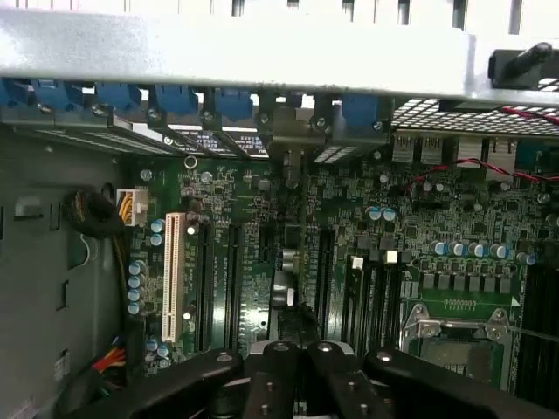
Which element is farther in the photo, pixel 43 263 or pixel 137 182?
pixel 137 182

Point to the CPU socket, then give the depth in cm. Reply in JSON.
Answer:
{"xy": [458, 330], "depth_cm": 23.4}

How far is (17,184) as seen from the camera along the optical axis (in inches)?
5.75

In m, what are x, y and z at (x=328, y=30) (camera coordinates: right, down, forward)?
(0.012, -0.044, 0.082)

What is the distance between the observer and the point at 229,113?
0.390 ft

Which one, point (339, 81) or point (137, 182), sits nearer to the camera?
point (339, 81)

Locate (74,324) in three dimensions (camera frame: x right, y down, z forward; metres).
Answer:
(-0.116, 0.063, 0.193)

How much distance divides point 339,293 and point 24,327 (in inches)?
6.97

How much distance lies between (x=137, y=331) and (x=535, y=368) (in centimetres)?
27.5

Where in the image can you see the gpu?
[293,263]

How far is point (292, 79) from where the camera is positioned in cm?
8.3

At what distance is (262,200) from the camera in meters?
0.234

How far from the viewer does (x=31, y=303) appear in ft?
0.522

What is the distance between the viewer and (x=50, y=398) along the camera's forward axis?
0.175 meters

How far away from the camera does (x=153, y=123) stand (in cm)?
12.7

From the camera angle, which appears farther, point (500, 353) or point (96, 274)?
point (500, 353)

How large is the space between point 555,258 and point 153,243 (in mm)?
270

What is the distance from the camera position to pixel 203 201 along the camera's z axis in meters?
0.235

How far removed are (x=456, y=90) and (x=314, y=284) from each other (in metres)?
0.172
